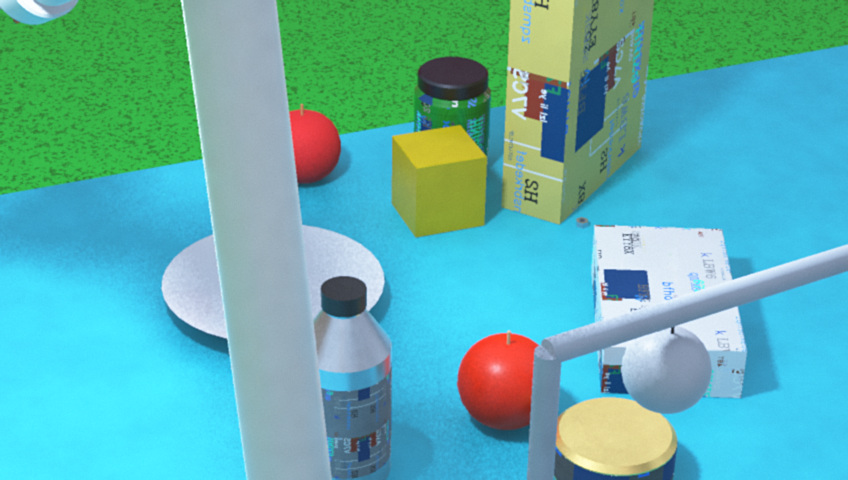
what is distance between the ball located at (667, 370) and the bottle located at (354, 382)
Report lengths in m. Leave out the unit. 0.36
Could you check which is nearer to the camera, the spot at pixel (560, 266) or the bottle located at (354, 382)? bottle located at (354, 382)
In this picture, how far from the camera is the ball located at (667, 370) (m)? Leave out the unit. 0.83
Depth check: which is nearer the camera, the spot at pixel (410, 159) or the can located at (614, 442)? can located at (614, 442)
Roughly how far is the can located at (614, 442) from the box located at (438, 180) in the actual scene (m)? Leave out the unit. 0.35
